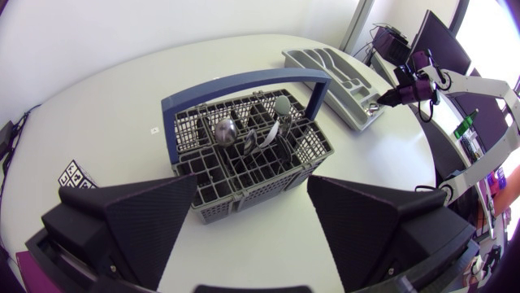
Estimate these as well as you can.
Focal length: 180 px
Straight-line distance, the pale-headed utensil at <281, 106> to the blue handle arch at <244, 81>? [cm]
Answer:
Around 12.2cm
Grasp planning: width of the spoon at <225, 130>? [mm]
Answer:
Around 27mm
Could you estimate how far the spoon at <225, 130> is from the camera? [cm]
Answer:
Around 21.7cm
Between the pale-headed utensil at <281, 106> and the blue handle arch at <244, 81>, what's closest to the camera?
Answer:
The blue handle arch
